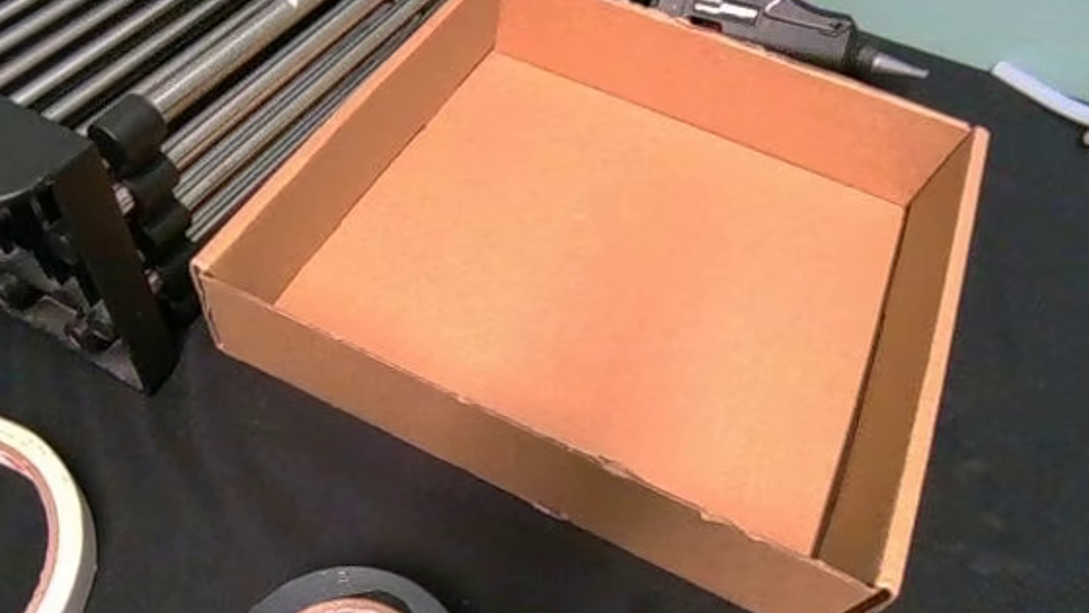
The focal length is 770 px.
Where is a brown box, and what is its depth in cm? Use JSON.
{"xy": [631, 262], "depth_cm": 28.0}
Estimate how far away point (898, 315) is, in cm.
25.9
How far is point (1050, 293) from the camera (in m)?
0.288
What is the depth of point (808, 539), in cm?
22.6
